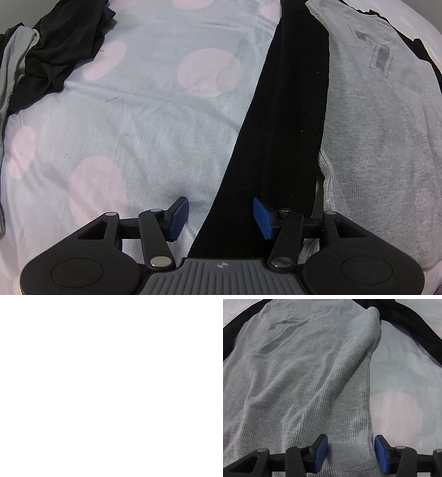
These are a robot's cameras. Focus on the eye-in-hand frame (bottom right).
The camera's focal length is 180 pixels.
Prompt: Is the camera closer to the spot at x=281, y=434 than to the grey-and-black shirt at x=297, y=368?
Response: Yep

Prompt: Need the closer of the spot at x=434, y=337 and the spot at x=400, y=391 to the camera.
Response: The spot at x=400, y=391

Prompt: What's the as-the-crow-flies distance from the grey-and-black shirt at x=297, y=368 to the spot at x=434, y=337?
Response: 20.8cm

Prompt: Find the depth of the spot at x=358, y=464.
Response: 12.6cm

